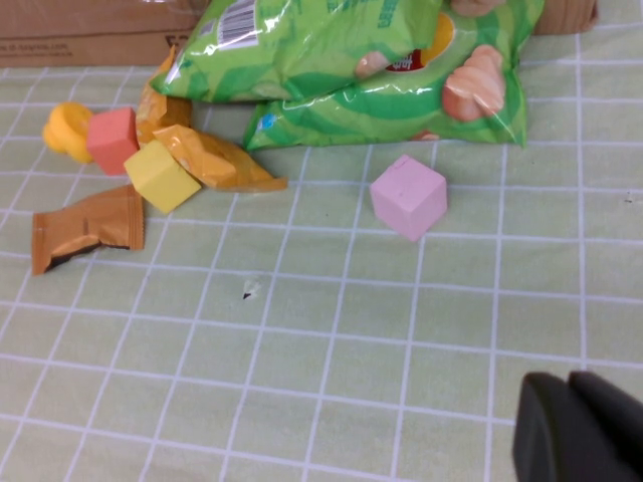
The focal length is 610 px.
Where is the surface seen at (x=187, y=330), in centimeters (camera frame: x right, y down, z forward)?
(-8.8, 5.0, 40.3)

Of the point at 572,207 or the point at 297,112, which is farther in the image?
the point at 297,112

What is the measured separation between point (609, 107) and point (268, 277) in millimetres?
266

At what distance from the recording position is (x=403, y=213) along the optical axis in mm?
380

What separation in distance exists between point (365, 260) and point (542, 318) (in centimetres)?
11.5

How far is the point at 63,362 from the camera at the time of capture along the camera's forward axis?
410 mm

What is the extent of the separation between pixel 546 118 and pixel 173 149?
0.870 ft

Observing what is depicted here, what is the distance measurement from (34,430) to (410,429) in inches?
9.26

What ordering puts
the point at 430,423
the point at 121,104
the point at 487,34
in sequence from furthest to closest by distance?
the point at 121,104 → the point at 487,34 → the point at 430,423

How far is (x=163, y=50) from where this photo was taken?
1.821 ft

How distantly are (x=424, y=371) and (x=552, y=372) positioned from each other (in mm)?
70

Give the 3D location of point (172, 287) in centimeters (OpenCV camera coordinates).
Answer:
(-10.3, 2.3, 42.4)

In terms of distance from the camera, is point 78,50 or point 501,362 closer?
point 501,362

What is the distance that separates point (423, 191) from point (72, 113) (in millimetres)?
299

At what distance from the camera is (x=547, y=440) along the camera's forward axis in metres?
0.10

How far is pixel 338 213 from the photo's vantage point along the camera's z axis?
429mm

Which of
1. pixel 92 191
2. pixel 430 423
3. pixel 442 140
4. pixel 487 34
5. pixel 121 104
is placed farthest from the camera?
pixel 121 104

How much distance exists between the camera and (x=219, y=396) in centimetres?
37.3

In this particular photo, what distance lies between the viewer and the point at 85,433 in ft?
1.24

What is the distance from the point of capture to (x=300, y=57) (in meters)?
0.40

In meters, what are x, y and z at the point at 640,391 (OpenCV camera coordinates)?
(0.170, 0.072, 0.326)

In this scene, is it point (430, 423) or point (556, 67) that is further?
point (556, 67)

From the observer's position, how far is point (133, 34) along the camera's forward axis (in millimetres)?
545
